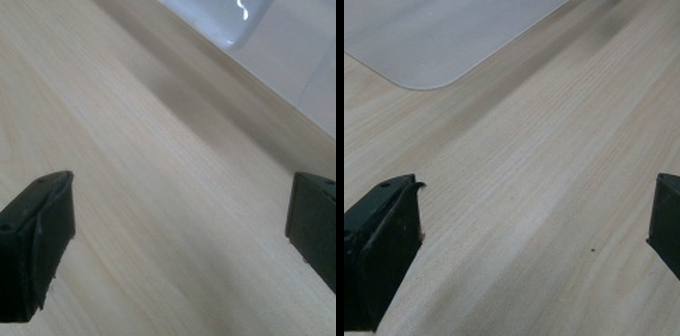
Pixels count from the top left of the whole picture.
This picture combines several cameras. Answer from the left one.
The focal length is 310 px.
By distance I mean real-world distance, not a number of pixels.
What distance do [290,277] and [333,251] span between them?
8.0 centimetres

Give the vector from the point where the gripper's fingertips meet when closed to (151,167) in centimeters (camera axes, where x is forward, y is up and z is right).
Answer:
(6.2, 0.7, -1.2)

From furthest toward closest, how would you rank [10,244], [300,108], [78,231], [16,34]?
[16,34], [300,108], [78,231], [10,244]

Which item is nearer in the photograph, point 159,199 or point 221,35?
point 221,35

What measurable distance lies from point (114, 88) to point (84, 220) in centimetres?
8.7

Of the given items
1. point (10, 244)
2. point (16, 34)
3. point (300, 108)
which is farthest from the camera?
point (16, 34)

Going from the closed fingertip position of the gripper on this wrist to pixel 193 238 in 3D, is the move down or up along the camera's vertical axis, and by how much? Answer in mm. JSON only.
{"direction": "down", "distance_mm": 30}

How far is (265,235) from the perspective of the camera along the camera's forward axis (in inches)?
6.30

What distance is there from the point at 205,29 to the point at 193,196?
84 millimetres

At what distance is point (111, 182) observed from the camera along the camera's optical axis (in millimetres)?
171

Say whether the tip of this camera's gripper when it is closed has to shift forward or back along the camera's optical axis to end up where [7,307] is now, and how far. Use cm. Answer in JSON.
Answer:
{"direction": "back", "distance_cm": 4.6}

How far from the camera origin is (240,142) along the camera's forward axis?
0.181 meters

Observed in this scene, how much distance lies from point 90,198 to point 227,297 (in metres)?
0.088

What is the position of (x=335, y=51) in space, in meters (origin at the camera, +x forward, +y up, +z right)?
(0.206, 0.078, 0.111)

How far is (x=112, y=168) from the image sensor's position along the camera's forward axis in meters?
0.175

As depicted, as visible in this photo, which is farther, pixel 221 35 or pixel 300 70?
pixel 300 70

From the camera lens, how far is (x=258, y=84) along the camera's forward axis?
19.6 cm

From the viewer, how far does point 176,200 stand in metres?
0.167

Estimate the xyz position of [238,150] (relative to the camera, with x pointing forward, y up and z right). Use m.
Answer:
(0.179, 0.010, 0.041)

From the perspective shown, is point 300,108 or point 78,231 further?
point 300,108

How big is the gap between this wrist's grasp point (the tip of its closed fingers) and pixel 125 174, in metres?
0.066

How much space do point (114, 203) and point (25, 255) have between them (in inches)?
4.01

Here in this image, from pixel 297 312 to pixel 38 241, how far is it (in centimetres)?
13.0

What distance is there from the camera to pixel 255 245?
0.519 feet

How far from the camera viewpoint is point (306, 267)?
0.154 m

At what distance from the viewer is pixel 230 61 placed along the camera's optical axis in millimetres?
204

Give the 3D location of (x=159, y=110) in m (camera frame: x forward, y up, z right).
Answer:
(0.190, 0.036, -0.006)
